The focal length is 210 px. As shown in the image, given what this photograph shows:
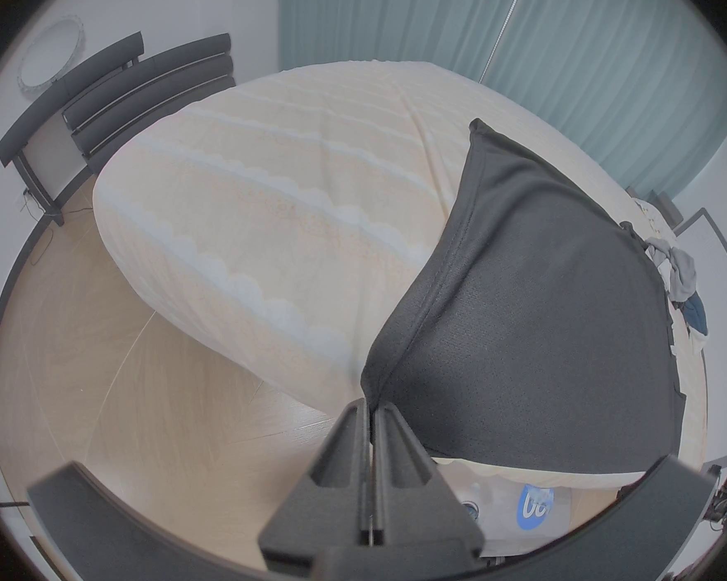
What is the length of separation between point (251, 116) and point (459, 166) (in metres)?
0.253

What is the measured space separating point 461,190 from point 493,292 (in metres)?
0.101

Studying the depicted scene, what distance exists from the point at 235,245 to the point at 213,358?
1.602ft

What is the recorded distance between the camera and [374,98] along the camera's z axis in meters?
0.277

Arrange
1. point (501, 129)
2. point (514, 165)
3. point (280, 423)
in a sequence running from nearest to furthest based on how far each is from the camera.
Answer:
1. point (514, 165)
2. point (501, 129)
3. point (280, 423)

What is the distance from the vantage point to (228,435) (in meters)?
0.388

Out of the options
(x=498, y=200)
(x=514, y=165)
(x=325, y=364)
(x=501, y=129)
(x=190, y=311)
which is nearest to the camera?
(x=325, y=364)

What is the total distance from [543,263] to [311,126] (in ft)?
0.853

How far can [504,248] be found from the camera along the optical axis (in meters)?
0.141

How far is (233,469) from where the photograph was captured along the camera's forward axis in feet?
1.154

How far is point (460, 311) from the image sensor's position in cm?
11.7

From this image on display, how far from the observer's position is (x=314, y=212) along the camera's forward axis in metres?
0.137

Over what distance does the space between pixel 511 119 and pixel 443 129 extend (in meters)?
0.419

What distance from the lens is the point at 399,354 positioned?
0.341 ft

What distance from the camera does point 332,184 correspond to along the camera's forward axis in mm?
153

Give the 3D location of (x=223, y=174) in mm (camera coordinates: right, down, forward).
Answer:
(-115, -96, 145)

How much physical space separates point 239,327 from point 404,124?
0.970 ft

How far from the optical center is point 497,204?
157mm

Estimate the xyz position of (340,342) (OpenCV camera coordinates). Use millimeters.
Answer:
(-12, 27, 109)

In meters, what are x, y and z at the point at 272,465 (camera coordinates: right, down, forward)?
(-0.207, 0.394, 0.378)

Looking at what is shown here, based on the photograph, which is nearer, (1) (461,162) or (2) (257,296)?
(2) (257,296)

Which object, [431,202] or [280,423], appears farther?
[280,423]

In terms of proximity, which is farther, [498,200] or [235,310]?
[498,200]
